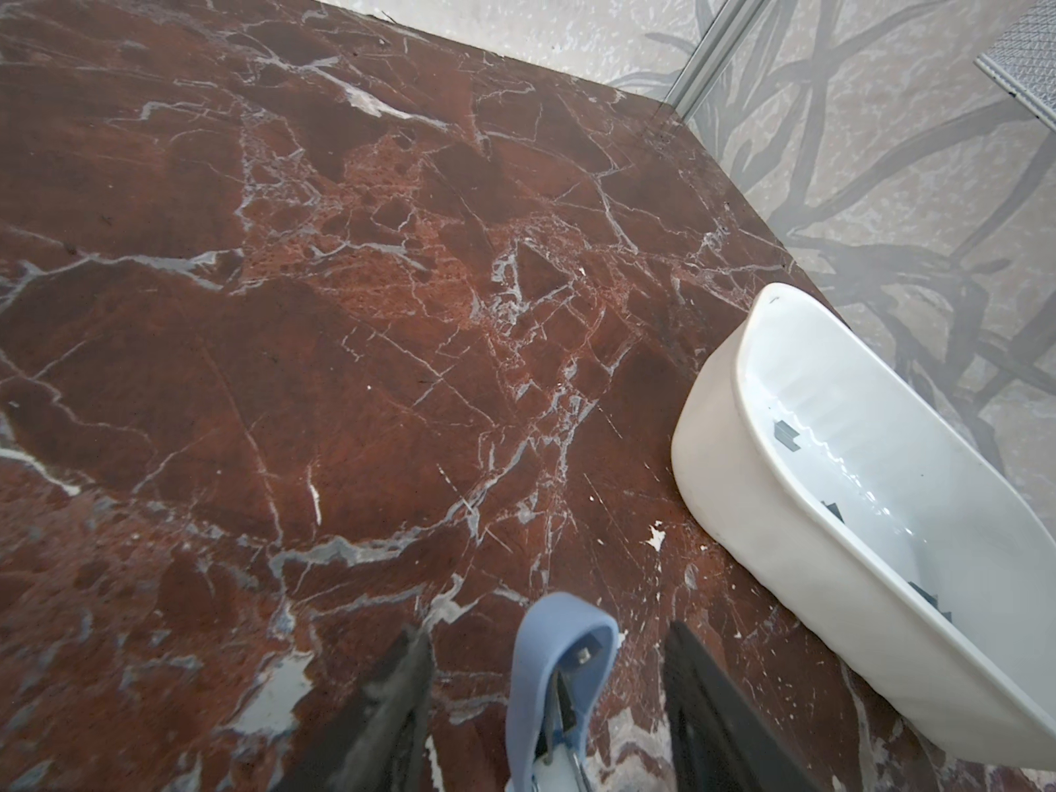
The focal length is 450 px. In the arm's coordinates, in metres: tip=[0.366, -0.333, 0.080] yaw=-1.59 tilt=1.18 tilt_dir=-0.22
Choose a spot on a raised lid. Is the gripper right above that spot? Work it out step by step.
Raised lid: at (559, 659)
Spot straight below the gripper: (446, 691)
Error right in the picture ≈ 0.011 m
Error up in the picture ≈ 0.001 m
Picture right, in the arm's axes = (cos(yaw), sin(yaw)) = (cos(-1.59), sin(-1.59)) = (-0.019, -1.000)
Picture up, in the arm's axes = (-sin(yaw), cos(yaw)) = (1.000, -0.019)
Move = error right × picture right + error up × picture up = 0.011 × (-0.019, -1.000) + 0.001 × (1.000, -0.019) = (0.001, -0.011) m
New position = tip + move = (0.366, -0.333) + (0.001, -0.011) = (0.367, -0.344) m
Length of the move = √(0.001² + (-0.011)²) = 0.011 m
Lined up (within 0.02 m)? 0.011 < 0.02, so yes
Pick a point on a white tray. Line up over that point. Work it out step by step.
White tray: at (724, 439)
Spot straight below the gripper: (446, 691)
Error right in the picture ≈ 0.097 m
Error up in the picture ≈ 0.086 m
Picture right, in the arm's axes = (cos(yaw), sin(yaw)) = (cos(-1.59), sin(-1.59)) = (-0.019, -1.000)
Picture up, in the arm's axes = (-sin(yaw), cos(yaw)) = (1.000, -0.019)
Move = error right × picture right + error up × picture up = 0.097 × (-0.019, -1.000) + 0.086 × (1.000, -0.019) = (0.084, -0.099) m
New position = tip + move = (0.366, -0.333) + (0.084, -0.099) = (0.450, -0.432) m
Length of the move = √(0.084² + (-0.099)²) = 0.130 m
Lined up before moving (within 0.02 m)? 0.130 ≥ 0.02, so no
